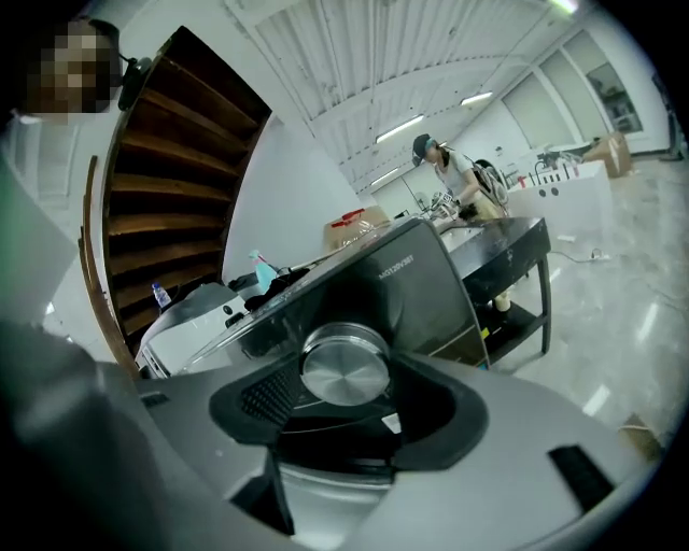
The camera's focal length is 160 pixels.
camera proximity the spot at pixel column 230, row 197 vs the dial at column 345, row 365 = the dial at column 345, row 365
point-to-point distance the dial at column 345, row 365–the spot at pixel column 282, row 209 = 5.5 feet
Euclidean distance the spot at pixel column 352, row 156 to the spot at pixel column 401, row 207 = 8.5 feet
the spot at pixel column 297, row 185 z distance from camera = 4.8 feet
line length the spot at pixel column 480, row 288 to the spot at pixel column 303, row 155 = 5.8 feet
